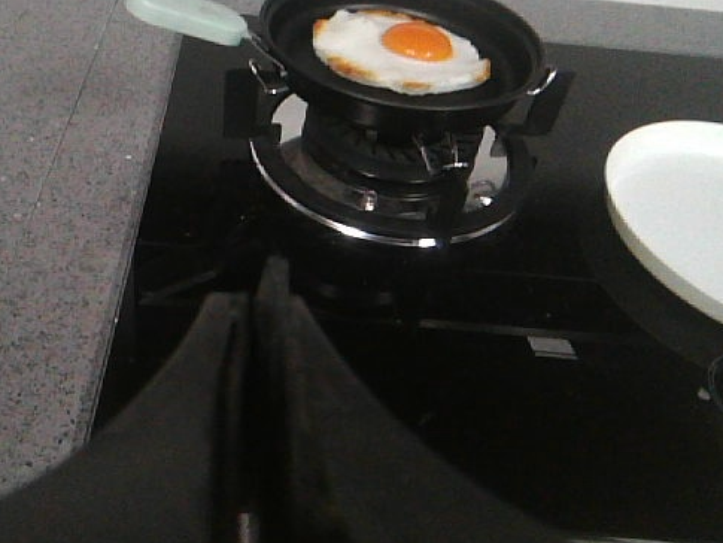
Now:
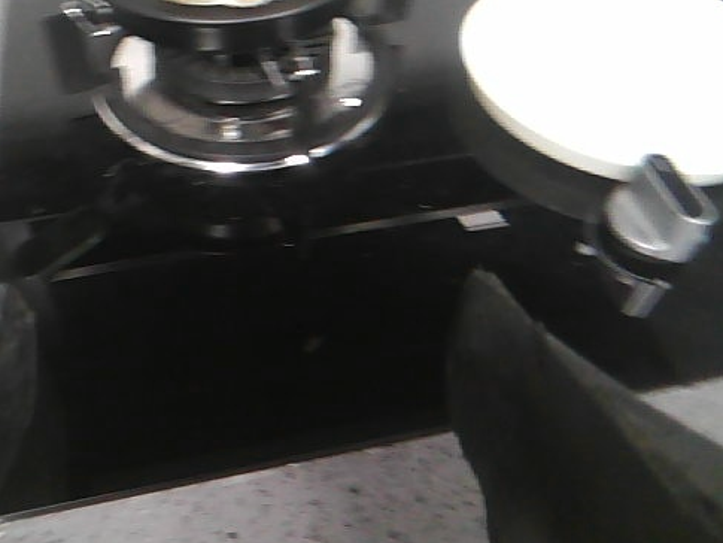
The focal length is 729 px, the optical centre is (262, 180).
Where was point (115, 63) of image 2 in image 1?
[275, 119]
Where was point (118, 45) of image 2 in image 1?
[280, 104]
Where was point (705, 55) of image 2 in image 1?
out of view
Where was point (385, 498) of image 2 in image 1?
out of view
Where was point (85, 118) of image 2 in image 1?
[238, 162]
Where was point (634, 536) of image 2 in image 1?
on the gripper
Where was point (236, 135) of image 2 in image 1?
[373, 207]
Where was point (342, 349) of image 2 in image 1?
[443, 428]
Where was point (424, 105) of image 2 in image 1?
[553, 219]
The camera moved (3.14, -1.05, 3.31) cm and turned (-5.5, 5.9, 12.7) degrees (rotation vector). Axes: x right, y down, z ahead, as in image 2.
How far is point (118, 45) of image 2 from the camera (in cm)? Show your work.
Same point in image 1: (280, 104)
Lens distortion: small
Without the rotation = (280, 104) rotated by (5.5, -5.9, -12.7) degrees = (180, 39)
Shift in x = 180 - 118 = 62 px
Pixels from centre = 180 - 262 = -82 px
Depth = (focal length · move right - pixels from centre · move ahead) / shift = (729 · 3.14 - (-82) · 3.31) / 62 = (2289.06 - (-271.42)) / 62 = 2560.48 / 62 = 41.3 cm
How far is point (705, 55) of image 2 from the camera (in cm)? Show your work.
Same point in image 1: out of view, so can't triangulate
Depth by eye ≈ 43.5 cm
